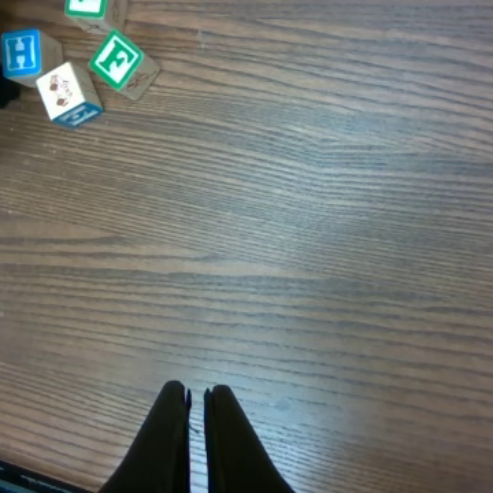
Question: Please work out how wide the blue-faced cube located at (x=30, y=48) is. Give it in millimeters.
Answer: Probably around 42 mm.

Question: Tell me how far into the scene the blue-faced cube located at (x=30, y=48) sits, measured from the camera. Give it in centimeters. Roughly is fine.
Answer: Around 30 cm.

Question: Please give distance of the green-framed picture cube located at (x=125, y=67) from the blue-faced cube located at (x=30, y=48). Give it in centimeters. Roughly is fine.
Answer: Roughly 7 cm.

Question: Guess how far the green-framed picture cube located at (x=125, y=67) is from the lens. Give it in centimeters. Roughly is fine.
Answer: About 29 cm from the camera.

